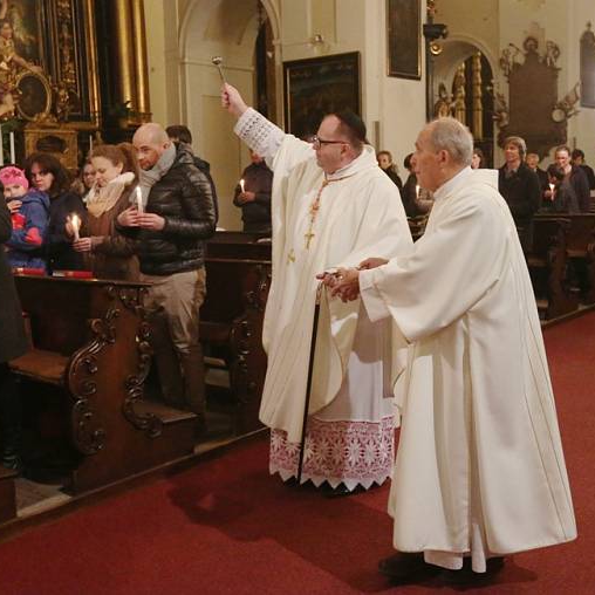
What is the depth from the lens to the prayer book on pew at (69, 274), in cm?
484.8
